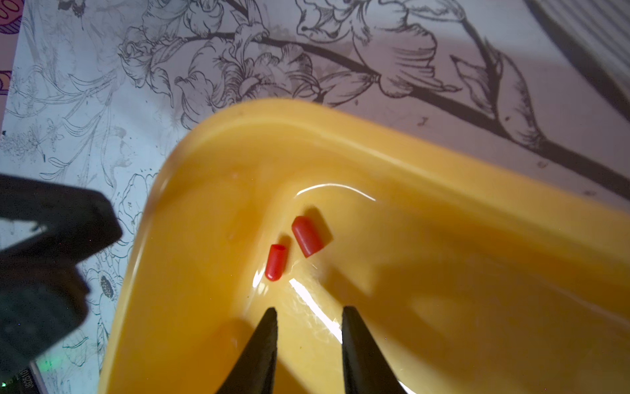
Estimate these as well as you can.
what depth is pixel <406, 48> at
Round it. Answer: Around 10cm
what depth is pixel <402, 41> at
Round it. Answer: Around 10cm
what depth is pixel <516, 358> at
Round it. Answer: Around 9cm
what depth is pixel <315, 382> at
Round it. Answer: Around 12cm
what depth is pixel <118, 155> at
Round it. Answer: Around 20cm
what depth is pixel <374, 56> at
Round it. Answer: Around 11cm
